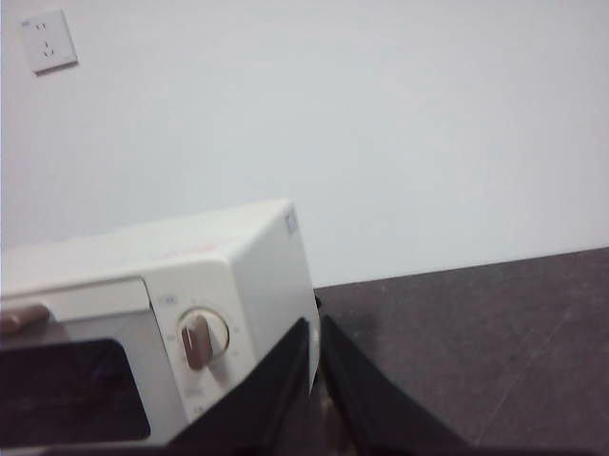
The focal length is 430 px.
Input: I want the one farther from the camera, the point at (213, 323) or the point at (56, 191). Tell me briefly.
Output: The point at (56, 191) is further.
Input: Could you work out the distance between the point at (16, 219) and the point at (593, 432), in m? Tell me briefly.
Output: They're about 0.923m apart.
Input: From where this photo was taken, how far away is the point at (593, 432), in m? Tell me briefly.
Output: That's 0.336m.
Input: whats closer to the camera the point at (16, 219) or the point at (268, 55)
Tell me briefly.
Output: I'd say the point at (268, 55).
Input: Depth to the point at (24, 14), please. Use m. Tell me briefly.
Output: Maybe 0.714m.
